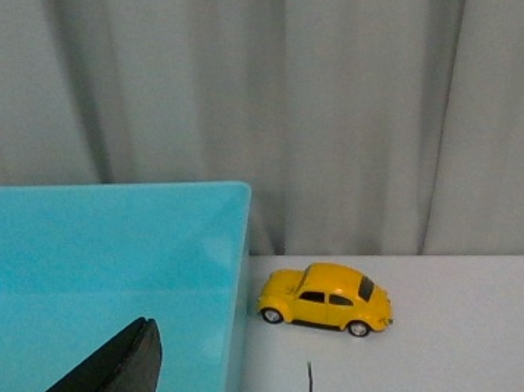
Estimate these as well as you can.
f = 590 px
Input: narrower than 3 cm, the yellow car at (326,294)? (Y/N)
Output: N.
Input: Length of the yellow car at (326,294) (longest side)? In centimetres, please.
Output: About 10.0 cm.
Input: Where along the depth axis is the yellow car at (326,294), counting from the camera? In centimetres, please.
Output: About 44.3 cm.
